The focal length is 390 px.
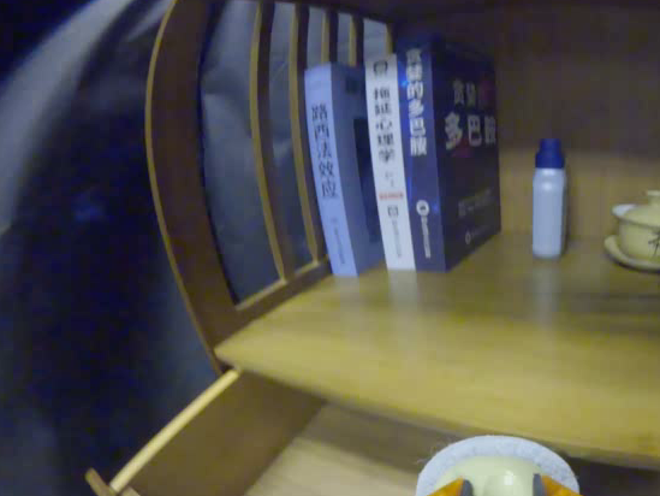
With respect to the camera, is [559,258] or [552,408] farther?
[559,258]

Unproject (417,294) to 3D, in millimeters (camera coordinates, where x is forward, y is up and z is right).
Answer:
(327, -45, 75)

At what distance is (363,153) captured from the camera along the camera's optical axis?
38.9cm

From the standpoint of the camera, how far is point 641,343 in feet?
0.597

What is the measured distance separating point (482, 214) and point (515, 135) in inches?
5.11

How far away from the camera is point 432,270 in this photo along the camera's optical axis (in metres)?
0.373

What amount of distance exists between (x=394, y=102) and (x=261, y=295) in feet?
0.752

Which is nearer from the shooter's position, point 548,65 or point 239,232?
point 548,65

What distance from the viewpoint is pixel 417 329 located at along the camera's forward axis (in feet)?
0.883

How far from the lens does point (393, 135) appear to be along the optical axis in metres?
0.358

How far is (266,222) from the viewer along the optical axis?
1.203ft

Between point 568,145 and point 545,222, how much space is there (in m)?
0.138

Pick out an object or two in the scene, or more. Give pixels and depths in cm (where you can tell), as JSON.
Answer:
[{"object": "wooden drawer", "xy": [206, 466], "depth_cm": 27.0}, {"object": "saucer", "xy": [643, 265], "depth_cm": 27.1}, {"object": "countertop", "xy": [506, 358], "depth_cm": 20.8}, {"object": "white ribbed cap", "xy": [495, 460]}, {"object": "blue cap", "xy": [550, 155], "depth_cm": 32.6}]

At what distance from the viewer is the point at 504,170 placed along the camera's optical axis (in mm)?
446

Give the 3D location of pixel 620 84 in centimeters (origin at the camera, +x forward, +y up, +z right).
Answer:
(32.7, 24.0, 28.5)

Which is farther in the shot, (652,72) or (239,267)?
(239,267)

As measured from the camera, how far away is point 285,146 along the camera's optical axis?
38.8 cm

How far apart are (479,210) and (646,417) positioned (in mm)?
313
